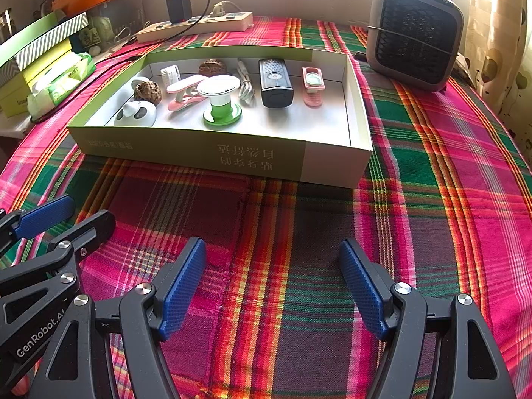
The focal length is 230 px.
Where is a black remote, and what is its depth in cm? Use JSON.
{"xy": [277, 91], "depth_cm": 18.0}
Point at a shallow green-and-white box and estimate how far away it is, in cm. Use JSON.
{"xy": [298, 142], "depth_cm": 12.0}
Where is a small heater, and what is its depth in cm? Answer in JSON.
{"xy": [416, 26], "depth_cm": 18.1}
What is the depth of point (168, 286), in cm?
7.4
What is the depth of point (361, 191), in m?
0.145
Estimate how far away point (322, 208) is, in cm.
13.8
